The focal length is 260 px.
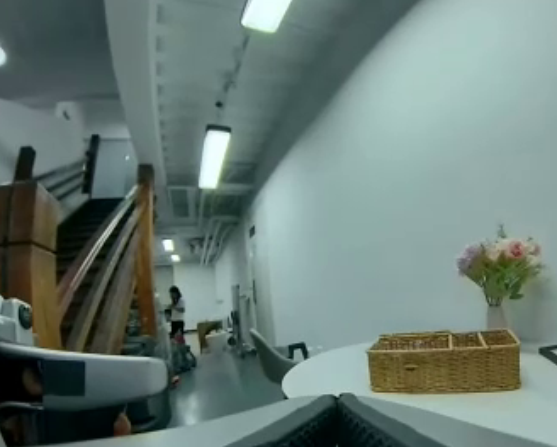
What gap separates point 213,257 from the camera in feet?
15.330

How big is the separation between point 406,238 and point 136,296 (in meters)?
2.600

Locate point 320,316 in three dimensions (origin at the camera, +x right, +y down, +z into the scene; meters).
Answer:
(0.287, 0.670, 1.751)

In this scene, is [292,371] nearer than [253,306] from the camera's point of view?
Yes

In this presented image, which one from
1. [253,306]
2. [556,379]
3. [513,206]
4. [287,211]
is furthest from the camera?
[253,306]

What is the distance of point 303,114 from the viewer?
2.094m

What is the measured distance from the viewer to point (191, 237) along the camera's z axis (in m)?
4.551

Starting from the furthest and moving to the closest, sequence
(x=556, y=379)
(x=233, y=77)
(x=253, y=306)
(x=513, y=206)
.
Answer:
(x=253, y=306) → (x=233, y=77) → (x=513, y=206) → (x=556, y=379)

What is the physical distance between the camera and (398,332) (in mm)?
1007

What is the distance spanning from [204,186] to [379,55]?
2.525 m

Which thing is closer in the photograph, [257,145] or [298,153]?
[298,153]

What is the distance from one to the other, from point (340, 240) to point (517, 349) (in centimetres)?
121.7

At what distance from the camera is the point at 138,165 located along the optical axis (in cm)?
284.0

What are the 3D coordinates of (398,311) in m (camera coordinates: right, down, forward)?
(0.529, 0.390, 1.017)

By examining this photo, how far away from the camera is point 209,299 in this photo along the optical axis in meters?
4.590

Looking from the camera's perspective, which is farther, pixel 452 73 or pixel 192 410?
pixel 192 410

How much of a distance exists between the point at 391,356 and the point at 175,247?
15.304 ft

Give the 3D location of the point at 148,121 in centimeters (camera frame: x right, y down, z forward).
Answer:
(-112.8, -88.7, 217.8)

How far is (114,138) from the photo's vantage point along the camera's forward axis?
491.2cm

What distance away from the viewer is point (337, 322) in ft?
5.030

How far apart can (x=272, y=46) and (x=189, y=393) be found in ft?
11.032

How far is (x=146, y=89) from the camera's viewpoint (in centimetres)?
179.3

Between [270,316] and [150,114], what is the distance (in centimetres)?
240.6
